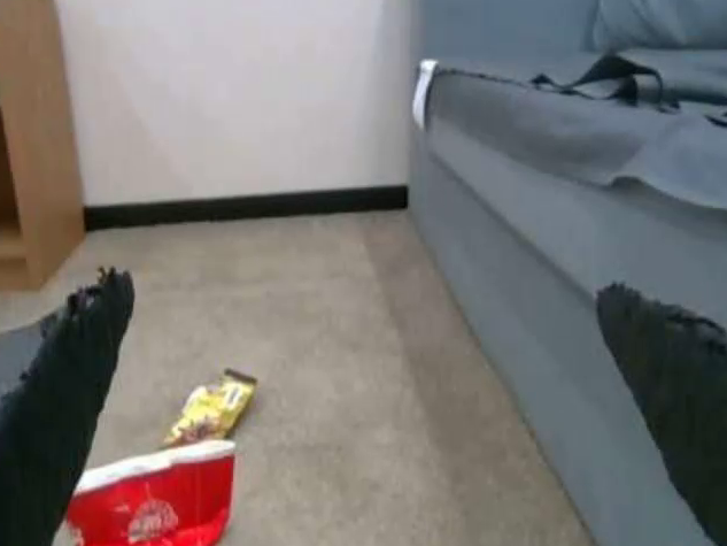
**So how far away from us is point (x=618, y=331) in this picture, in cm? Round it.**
It's roughly 12 cm from the lens.

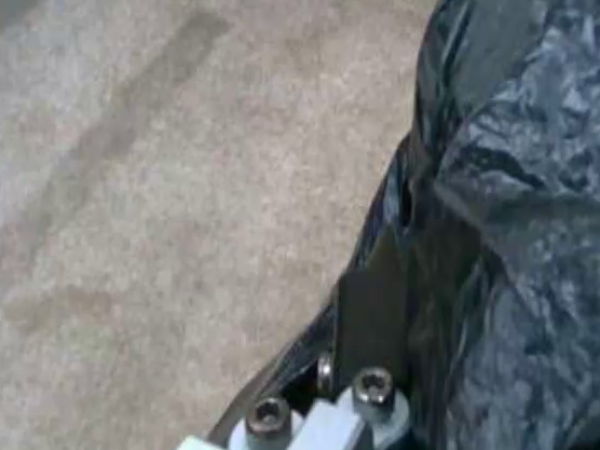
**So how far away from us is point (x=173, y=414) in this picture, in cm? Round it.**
It's roughly 41 cm from the lens.

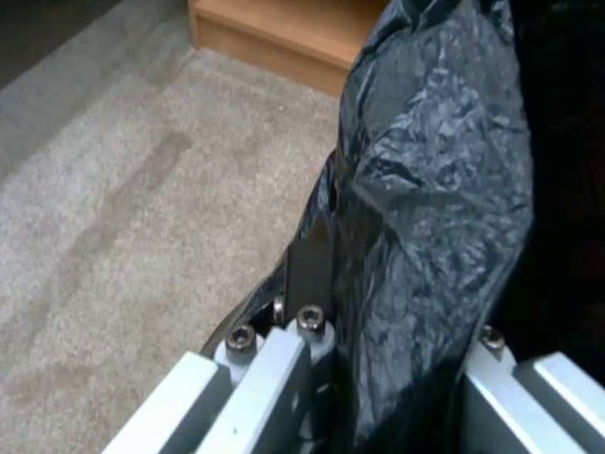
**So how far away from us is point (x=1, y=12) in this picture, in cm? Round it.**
It's roughly 75 cm from the lens.

